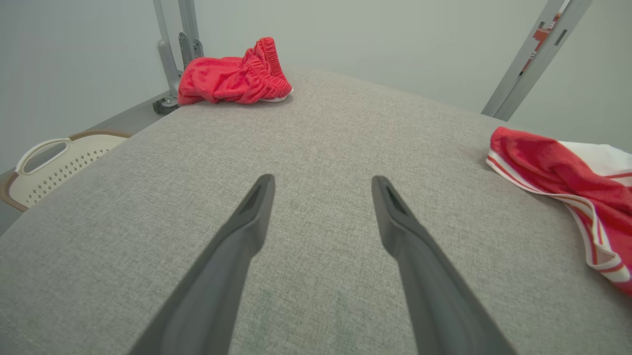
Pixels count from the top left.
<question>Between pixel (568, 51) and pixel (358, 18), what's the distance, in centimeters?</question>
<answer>50.4 cm</answer>
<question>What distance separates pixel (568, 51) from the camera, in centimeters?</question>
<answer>51.9 cm</answer>
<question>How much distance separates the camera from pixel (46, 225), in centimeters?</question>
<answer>17.8 cm</answer>
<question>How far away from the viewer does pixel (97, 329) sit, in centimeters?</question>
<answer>13.8 cm</answer>
